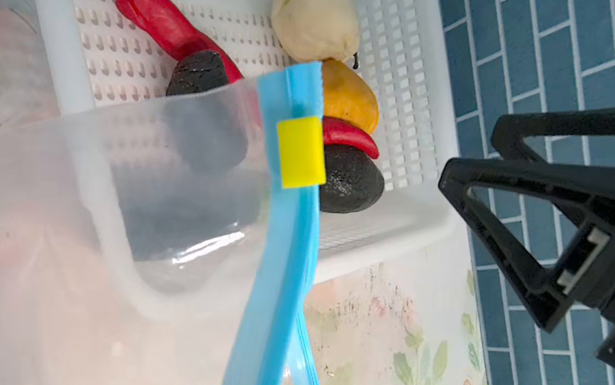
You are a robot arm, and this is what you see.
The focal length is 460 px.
What depth would a depth sensor at the camera report for the light blue zipper at (280,308)? Reply in plain English.
Answer:
The photo places the light blue zipper at (280,308) at a depth of 10.3 cm.
What margin of depth does the spot at (553,74) have over the spot at (356,92)? Reply in plain English.
Answer:
From the viewpoint, the spot at (553,74) is farther than the spot at (356,92) by approximately 28.6 cm.
What's the distance from my viewpoint to the spot at (150,299)? Reply in plain English.
Answer:
The distance from the camera to the spot at (150,299) is 23.8 cm.
Range to the spot at (401,362)? Reply in plain English.
Answer:
Seen from the camera, the spot at (401,362) lies at a depth of 54.0 cm.
The spot at (278,335) or the spot at (356,37), farther from camera? Reply in plain English.
Answer:
Comparing the spot at (278,335) with the spot at (356,37), the object at greater depth is the spot at (356,37).
Can you tell how far the spot at (381,31) is from the camera? Reply in plain English.
Answer:
The scene depth at the spot at (381,31) is 47.5 cm.
Please determine how far apart the light blue zipper at (280,308) and the spot at (553,74) are. Reply in plain English.
Answer:
The segment joining the light blue zipper at (280,308) and the spot at (553,74) has a length of 69.7 cm.
